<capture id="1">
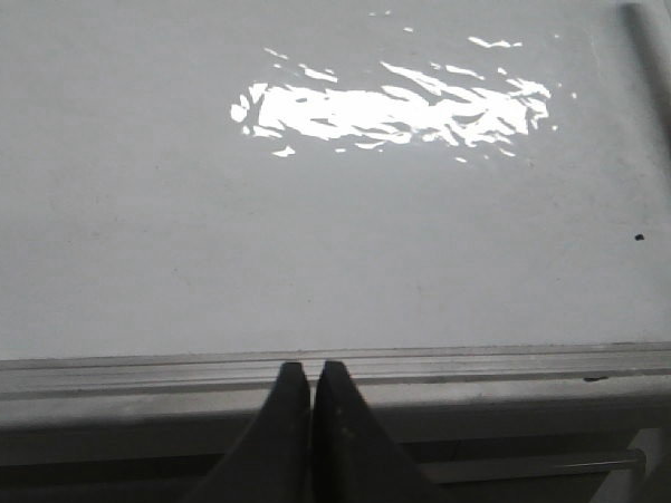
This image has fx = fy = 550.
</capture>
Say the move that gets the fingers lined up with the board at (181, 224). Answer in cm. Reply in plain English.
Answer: Needs 4.1 centimeters left and 1.6 centimeters up to point at the board at (181, 224).
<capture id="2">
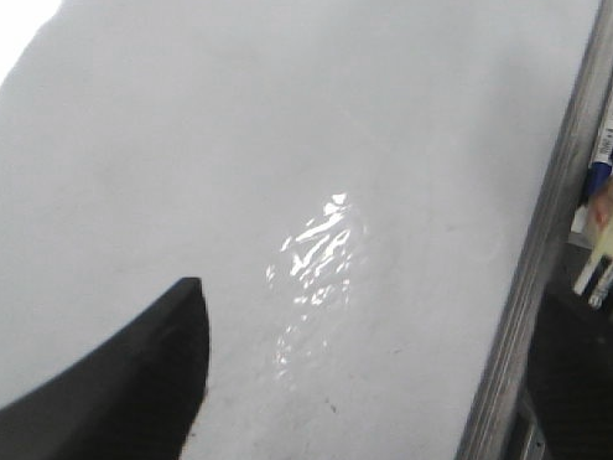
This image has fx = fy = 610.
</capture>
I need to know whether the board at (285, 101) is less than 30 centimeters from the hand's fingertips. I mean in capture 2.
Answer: Yes.
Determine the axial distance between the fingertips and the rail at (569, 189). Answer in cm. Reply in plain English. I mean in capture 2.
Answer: About 18.0 centimeters, forward only.
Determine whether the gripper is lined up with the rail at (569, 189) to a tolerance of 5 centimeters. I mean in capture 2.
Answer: No.
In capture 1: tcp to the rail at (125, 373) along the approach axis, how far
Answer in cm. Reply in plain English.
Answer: The rail at (125, 373) is 4.4 centimeters ahead.
